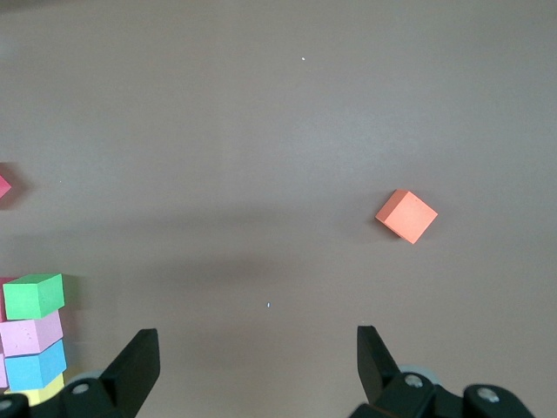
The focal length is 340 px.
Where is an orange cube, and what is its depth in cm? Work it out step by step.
Pixel: (405, 213)
Endpoints: (388, 201), (425, 230)
Size in the image = √((425 − 388)² + (230 − 201)²) = 47 px
True size ≈ 7.5 cm
Distance from the camera = focal length × true size ÷ size in the image = 340 × 7.5 ÷ 47 = 54.3 cm
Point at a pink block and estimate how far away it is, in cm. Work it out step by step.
Pixel: (30, 335)
Endpoints: (28, 320), (35, 353)
Size in the image = √((35 − 28)² + (353 − 320)²) = 34 px
True size ≈ 5.9 cm
Distance from the camera = focal length × true size ÷ size in the image = 340 × 5.9 ÷ 34 = 59.0 cm
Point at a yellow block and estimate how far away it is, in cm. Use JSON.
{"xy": [37, 395], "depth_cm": 57.5}
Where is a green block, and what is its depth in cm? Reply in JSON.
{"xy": [33, 296], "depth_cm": 55.9}
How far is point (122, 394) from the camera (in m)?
0.115
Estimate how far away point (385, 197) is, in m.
0.581
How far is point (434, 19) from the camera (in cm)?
54.7
